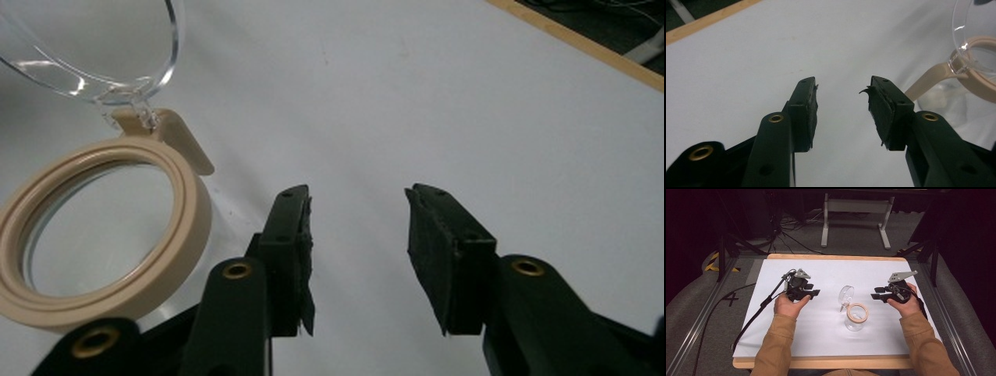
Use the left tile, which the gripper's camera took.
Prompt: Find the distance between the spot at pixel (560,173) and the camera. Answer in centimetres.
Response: ~24 cm

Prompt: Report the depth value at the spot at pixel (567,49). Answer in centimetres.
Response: ~30 cm

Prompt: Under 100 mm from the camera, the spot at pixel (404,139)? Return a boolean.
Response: false

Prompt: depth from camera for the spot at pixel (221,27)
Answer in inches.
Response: ~13 in

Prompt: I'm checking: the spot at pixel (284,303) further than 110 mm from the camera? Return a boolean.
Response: false

